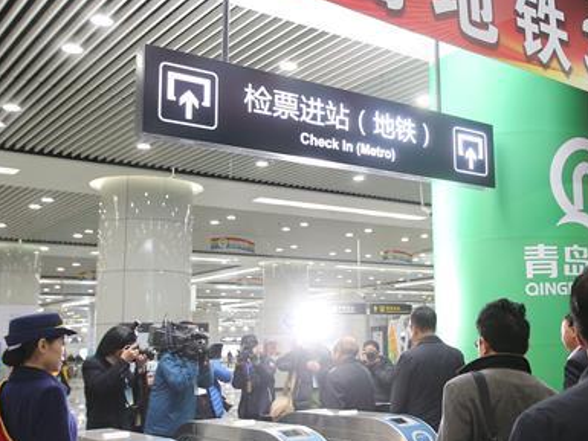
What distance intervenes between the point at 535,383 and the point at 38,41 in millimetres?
6688

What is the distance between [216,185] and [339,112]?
32.1ft

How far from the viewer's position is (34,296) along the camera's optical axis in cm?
2277

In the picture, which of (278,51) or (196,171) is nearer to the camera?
(278,51)

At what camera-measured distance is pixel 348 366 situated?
7.08 metres

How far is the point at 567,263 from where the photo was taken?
6440 millimetres

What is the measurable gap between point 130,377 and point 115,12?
10.7ft

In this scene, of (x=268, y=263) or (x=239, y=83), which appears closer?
(x=239, y=83)

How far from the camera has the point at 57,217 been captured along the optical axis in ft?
60.0

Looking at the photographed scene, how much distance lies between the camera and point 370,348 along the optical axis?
33.6 ft

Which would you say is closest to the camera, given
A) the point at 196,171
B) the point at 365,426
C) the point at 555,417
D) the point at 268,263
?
the point at 555,417

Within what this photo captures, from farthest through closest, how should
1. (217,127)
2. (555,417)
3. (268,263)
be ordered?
(268,263) > (217,127) > (555,417)

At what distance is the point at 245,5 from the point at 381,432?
12.1ft

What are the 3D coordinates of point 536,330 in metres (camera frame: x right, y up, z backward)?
(1.95, -0.88, -6.37)

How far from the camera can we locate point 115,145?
12090 millimetres

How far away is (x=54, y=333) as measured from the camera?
11.0ft

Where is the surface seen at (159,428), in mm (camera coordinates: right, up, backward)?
(-882, -1392, -5738)

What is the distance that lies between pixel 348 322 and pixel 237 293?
2526 cm

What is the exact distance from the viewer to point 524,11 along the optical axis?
16.1 ft

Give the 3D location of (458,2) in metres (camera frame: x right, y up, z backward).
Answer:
(0.95, 1.27, -4.56)

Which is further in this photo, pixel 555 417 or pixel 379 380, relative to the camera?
pixel 379 380

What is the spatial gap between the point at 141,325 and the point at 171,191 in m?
7.73

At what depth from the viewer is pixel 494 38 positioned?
184 inches
